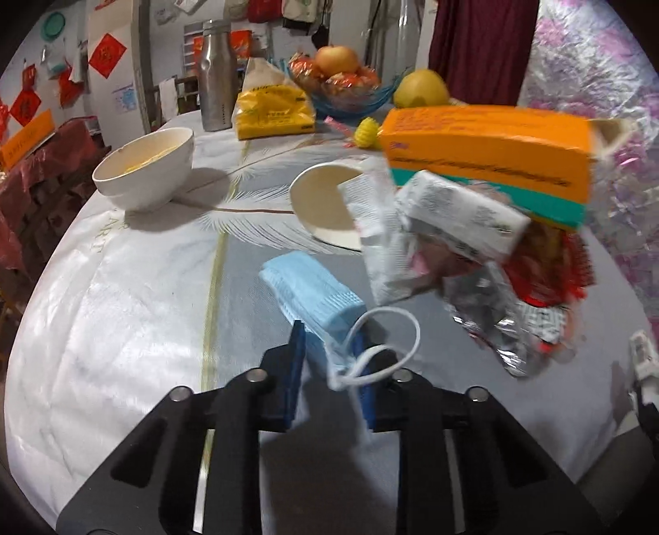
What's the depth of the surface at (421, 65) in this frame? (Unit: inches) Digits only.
36.5
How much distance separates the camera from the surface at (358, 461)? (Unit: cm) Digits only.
9.2
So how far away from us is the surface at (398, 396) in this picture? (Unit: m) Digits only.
0.074
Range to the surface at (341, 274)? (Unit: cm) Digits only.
17.1
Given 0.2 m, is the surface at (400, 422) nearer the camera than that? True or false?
True.
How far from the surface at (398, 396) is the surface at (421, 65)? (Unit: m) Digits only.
1.409
